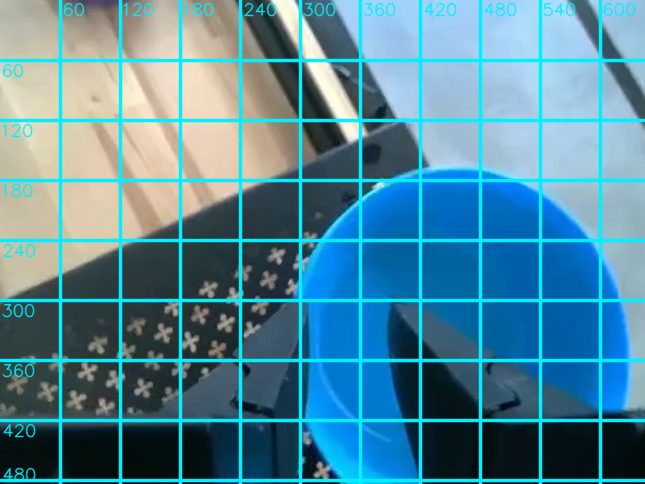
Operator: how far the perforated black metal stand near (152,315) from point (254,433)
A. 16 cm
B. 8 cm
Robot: A.
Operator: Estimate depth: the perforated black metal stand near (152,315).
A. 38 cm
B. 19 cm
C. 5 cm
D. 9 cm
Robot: B.
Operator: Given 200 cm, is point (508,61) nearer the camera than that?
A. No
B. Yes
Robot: B.
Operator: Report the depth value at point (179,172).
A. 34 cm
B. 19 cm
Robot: A.
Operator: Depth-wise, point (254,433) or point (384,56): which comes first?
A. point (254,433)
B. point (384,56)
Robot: A.
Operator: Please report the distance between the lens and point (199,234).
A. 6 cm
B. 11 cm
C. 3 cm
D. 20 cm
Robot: D.
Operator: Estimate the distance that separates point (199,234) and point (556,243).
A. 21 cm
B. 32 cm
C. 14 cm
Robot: C.
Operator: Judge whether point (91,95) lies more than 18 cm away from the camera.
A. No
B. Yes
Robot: B.
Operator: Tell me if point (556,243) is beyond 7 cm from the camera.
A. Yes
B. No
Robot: A.
